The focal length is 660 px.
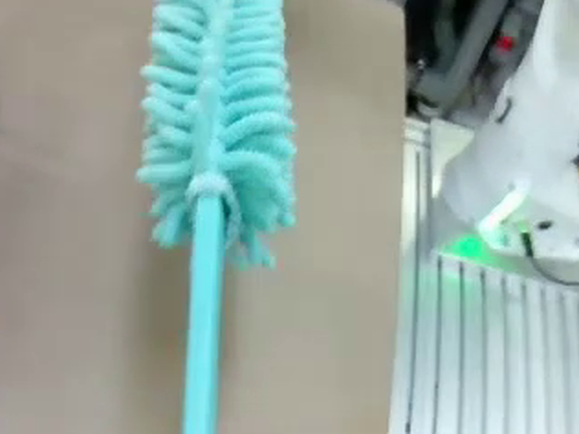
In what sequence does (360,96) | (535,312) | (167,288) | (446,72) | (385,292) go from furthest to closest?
(446,72) → (535,312) → (360,96) → (385,292) → (167,288)

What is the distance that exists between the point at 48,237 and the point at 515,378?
0.54 meters

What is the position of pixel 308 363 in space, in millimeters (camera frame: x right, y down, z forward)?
(17, 115, 516)

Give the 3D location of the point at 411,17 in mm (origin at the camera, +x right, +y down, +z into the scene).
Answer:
(434, -693, 2232)

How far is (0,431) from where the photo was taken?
41.7 cm

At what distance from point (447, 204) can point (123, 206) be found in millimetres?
460

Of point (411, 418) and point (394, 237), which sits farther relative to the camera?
point (411, 418)

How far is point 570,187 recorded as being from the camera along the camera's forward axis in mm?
818

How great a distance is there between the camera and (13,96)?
1.992 ft

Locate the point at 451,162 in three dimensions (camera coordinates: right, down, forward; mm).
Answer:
(216, -75, 869)

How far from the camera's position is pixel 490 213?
2.679ft

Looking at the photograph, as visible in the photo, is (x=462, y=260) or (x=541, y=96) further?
(x=462, y=260)

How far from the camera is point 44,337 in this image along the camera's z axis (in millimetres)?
469

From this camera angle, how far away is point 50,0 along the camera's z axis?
2.327 feet

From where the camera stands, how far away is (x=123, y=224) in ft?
1.80

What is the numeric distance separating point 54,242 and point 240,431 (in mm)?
216

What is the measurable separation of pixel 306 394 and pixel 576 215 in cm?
50.9

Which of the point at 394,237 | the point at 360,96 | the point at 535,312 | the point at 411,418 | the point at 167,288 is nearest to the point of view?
the point at 167,288

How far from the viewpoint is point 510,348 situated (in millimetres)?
761

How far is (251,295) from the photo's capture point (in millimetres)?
540

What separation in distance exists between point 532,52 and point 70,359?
594 millimetres

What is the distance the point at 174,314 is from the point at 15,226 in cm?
15.5
